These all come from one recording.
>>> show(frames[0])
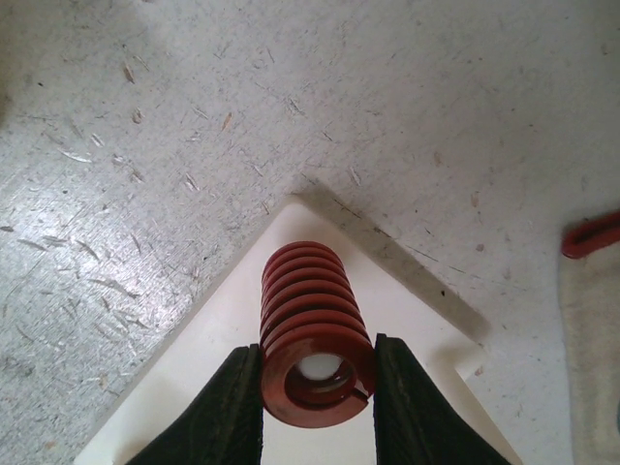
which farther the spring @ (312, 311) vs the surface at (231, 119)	surface at (231, 119)
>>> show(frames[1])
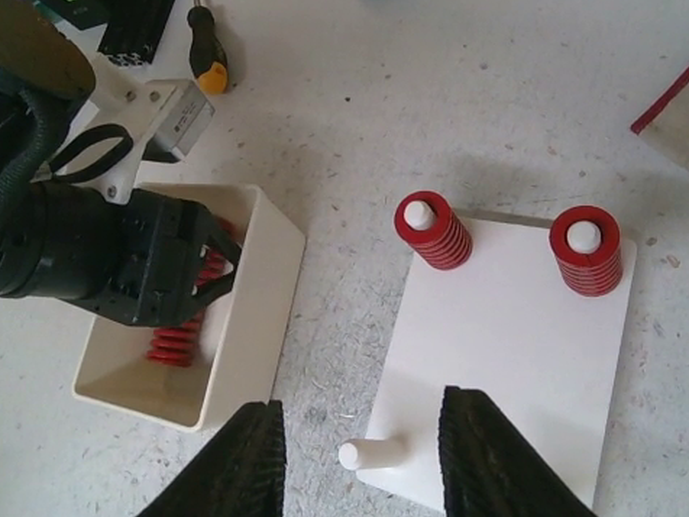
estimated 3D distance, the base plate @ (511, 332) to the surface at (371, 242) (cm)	11
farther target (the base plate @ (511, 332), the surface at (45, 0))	surface at (45, 0)
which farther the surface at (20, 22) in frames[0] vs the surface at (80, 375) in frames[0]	surface at (80, 375) in frames[0]
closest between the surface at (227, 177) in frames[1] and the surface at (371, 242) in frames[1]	surface at (371, 242) in frames[1]
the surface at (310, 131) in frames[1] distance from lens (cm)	42
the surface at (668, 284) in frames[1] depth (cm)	29
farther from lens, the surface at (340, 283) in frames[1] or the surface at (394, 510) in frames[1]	surface at (340, 283) in frames[1]
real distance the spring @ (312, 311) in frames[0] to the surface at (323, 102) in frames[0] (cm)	8
